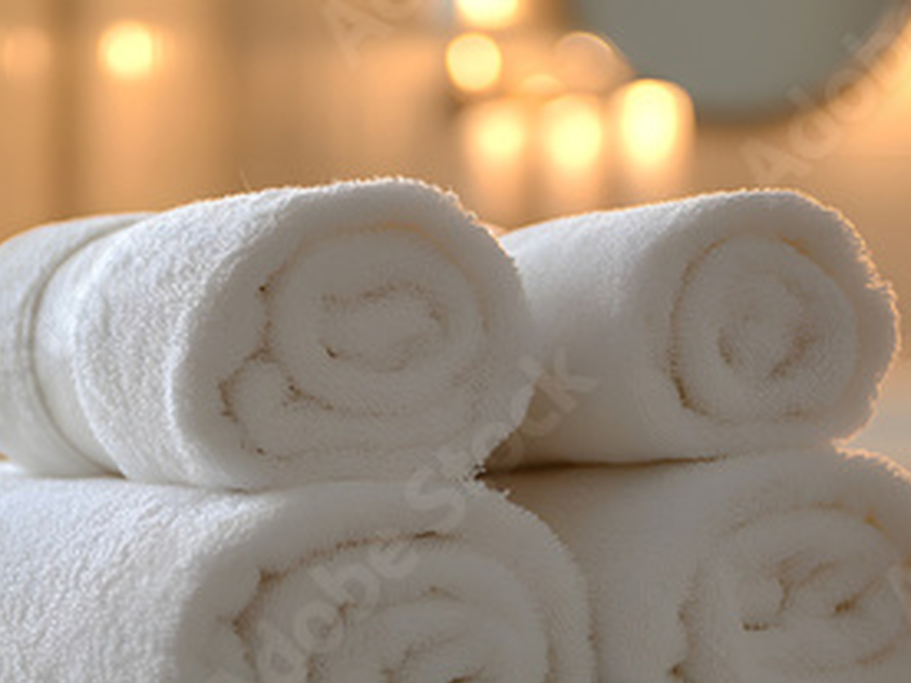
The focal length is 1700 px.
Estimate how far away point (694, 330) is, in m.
0.569
